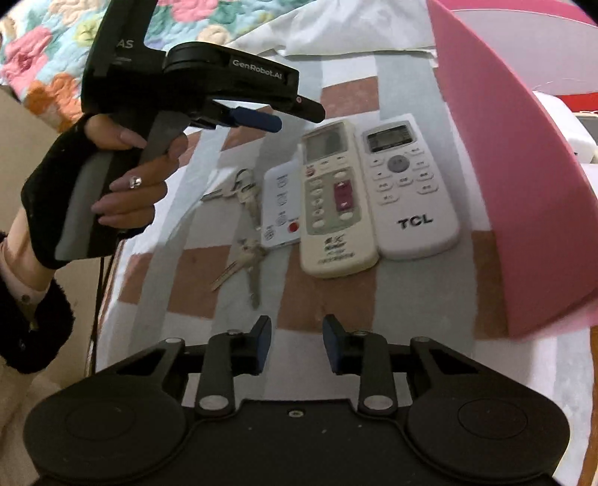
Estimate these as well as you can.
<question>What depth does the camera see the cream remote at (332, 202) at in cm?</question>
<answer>19.1 centimeters</answer>
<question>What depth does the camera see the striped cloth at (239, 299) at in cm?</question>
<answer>21.7 centimeters</answer>
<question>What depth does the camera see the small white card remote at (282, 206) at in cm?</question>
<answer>22.9 centimeters</answer>
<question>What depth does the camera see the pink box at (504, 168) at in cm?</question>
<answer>10.2 centimeters</answer>
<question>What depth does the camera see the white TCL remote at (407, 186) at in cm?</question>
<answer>16.9 centimeters</answer>
